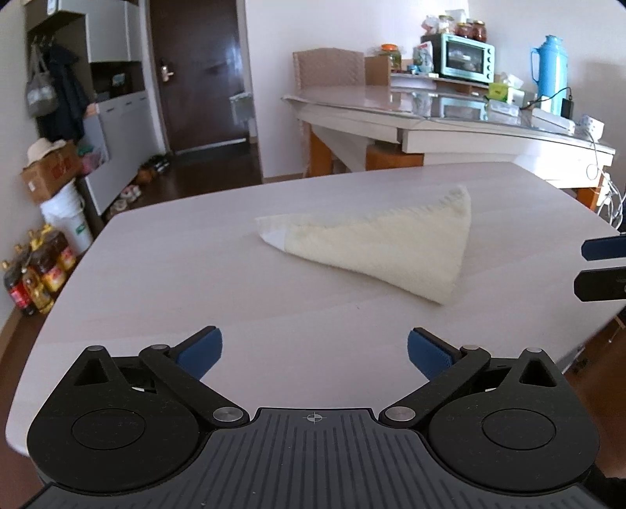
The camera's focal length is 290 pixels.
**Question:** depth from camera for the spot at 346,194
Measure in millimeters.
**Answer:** 401

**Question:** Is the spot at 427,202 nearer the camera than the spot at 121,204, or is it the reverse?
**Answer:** spot at 427,202

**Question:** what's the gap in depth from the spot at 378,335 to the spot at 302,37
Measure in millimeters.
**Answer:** 1267

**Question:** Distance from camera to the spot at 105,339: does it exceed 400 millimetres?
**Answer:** No.

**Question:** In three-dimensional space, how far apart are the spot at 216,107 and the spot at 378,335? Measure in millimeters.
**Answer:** 3491

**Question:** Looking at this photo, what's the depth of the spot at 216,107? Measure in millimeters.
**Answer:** 2949

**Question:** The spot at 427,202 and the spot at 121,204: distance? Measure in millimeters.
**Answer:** 2328

